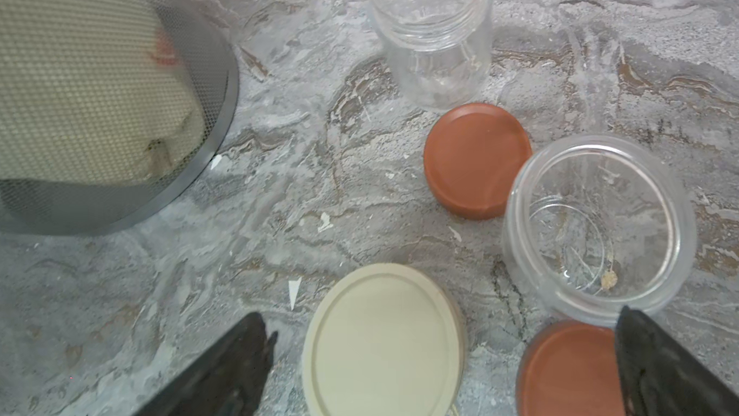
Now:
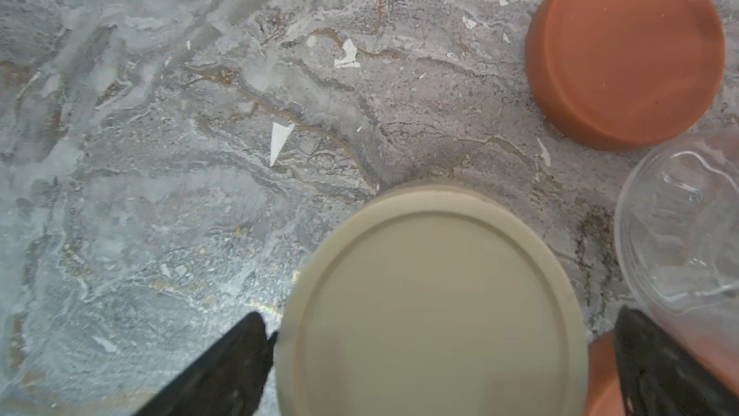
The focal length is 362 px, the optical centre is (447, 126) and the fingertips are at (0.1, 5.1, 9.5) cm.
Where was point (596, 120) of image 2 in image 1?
[469, 203]
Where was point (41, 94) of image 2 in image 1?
[147, 319]
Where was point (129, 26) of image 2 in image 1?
[195, 256]
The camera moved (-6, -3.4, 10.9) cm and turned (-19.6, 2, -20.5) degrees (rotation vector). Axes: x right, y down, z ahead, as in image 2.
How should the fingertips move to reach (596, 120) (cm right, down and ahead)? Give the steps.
Same point in image 1: (469, 203)
Lens distortion: small
Without the rotation = (469, 203) rotated by (19.6, -2, 20.5) degrees = (450, 81)
Shift in x = 450 - 596 = -146 px
Pixels from centre = 450 - 447 = 3 px
Depth = (focal length · move right - pixels from centre · move ahead) / shift = (362 · (-6) - 3 · 10.9) / (-146) = (-2172 - 32.7) / (-146) = -2204.7 / (-146) = 15.1 cm
Right of the camera = (x - centre x) · depth / focal length = (596 - 447) · 15.1 / 362 = 6.2 cm
Down from the camera = (y - centre y) · depth / focal length = (120 - 126) · 15.1 / 362 = -0.3 cm
Offset = (right, down, depth) - fingertips = (6.2, -0.3, 15.1) - (0.1, 5.1, 9.5) = (6.1, -5.4, 5.6) cm
Between the fingers? no
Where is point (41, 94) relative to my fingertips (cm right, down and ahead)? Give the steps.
Same point in image 1: (147, 319)
Lens distortion: small
Without the rotation = (147, 319) rotated by (19.6, -2, 20.5) degrees = (120, 75)
Shift in x = 120 - 41 = 79 px
Pixels from centre = 120 - 447 = -327 px
Depth = (focal length · move right - pixels from centre · move ahead) / shift = (362 · (-6) - (-327) · 10.9) / 79 = (-2172 - (-3564.3)) / 79 = 1392.3 / 79 = 17.6 cm
Right of the camera = (x - centre x) · depth / focal length = (41 - 447) · 17.6 / 362 = -19.7 cm
Down from the camera = (y - centre y) · depth / focal length = (94 - 126) · 17.6 / 362 = -1.6 cm
Offset = (right, down, depth) - fingertips = (-19.7, -1.6, 17.6) - (0.1, 5.1, 9.5) = (-19.8, -6.7, 8.1) cm
Between the fingers? no
